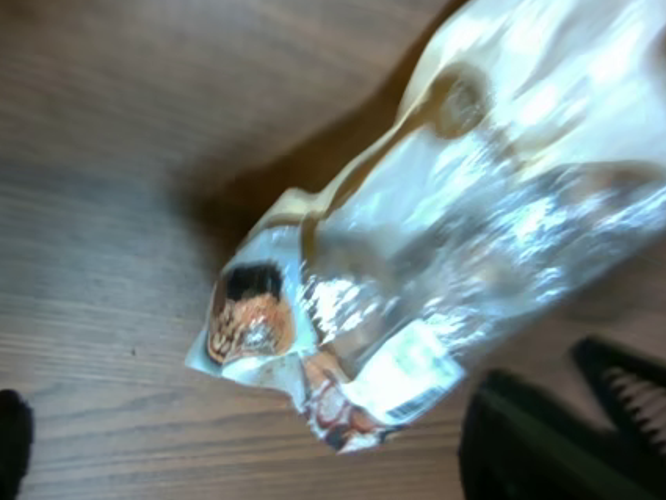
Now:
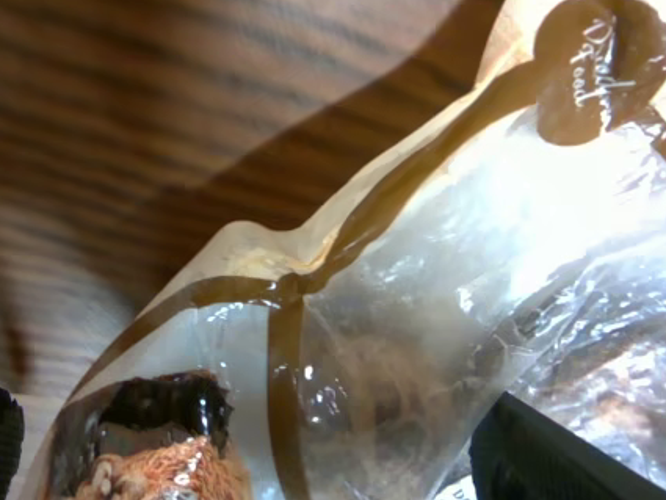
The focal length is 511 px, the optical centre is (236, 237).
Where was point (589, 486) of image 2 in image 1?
on the gripper
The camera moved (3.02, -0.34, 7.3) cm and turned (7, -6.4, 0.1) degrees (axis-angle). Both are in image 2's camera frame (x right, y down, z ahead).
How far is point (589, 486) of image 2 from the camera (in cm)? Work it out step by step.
Same point in image 1: it moves with the camera, so can't triangulate
Depth by eye ≈ 6.1 cm
